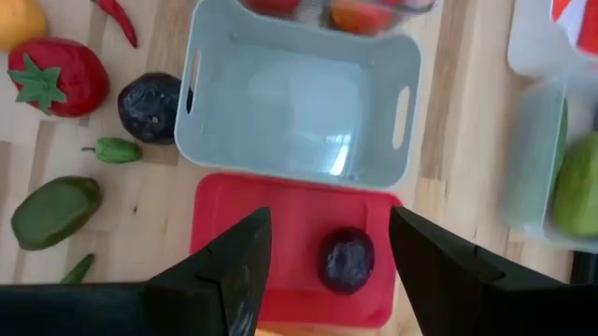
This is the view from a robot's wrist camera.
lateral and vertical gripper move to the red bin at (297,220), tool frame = left 17 millimetres, then down 111 millimetres
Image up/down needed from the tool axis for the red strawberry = up
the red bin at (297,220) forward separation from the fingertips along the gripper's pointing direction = 193 millimetres
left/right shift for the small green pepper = left 186 millimetres
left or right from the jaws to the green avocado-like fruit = left
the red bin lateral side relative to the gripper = left
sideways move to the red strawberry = left 210 millimetres
